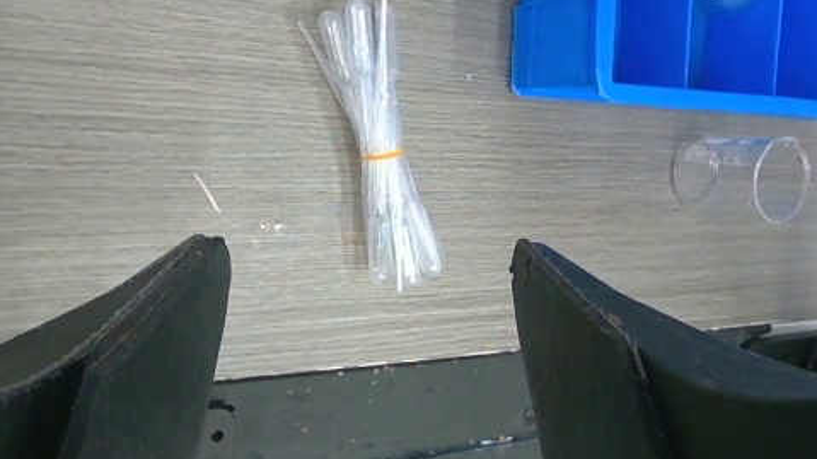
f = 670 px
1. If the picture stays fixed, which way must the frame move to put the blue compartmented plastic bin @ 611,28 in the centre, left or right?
right
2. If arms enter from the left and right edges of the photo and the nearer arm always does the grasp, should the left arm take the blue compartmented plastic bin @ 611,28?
no
